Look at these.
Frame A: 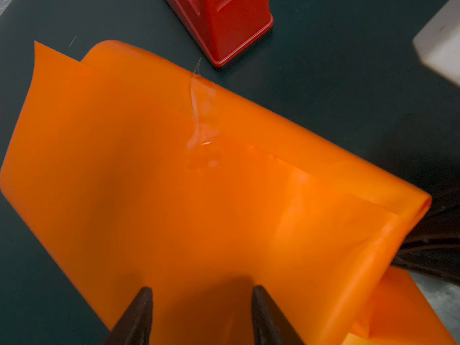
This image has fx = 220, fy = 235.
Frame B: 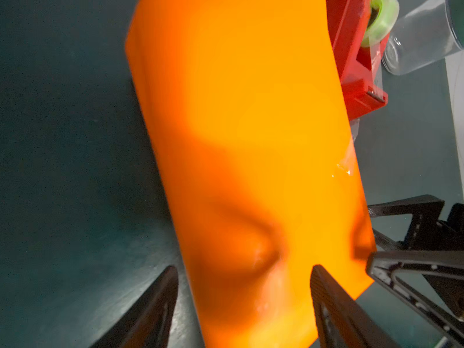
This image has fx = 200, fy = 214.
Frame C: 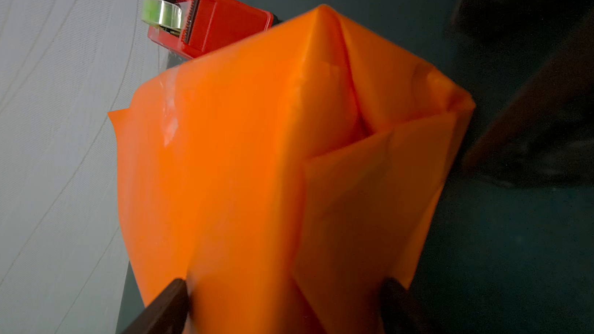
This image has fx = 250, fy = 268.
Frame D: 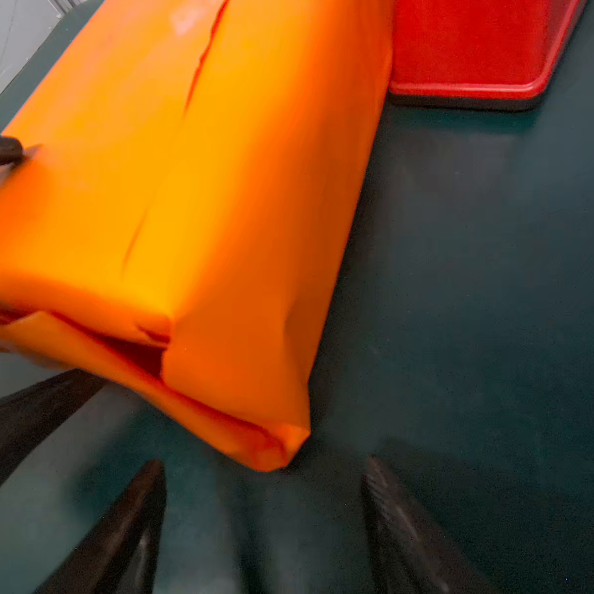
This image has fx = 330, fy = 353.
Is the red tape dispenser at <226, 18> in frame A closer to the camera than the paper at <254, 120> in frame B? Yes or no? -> No
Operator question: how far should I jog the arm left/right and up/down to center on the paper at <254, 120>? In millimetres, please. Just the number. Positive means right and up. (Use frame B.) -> 7, 64
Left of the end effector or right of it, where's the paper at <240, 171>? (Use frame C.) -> left
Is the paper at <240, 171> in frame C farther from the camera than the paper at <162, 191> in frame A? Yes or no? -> No
